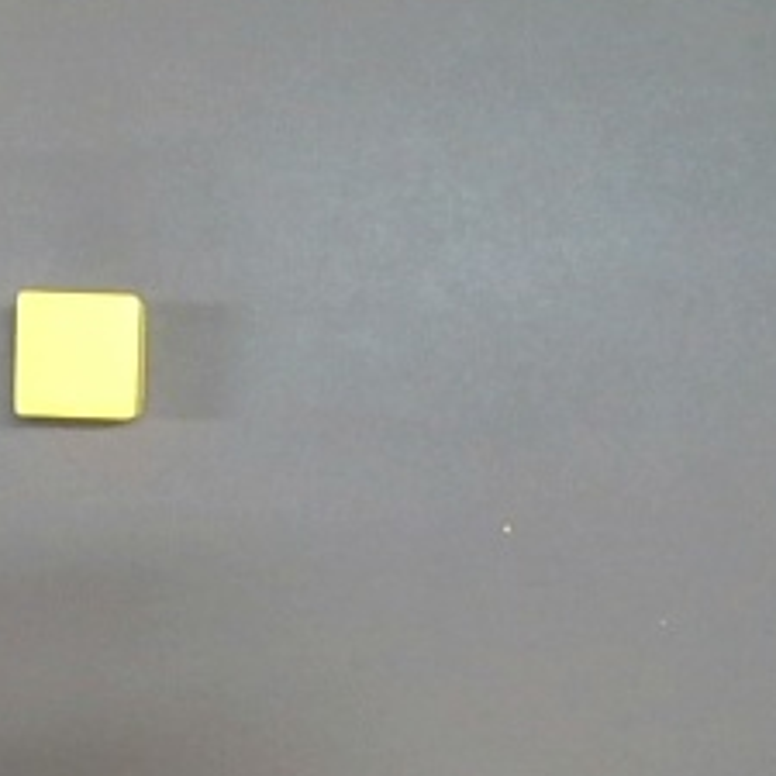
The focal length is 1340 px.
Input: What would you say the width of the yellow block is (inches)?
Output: 2.0 inches
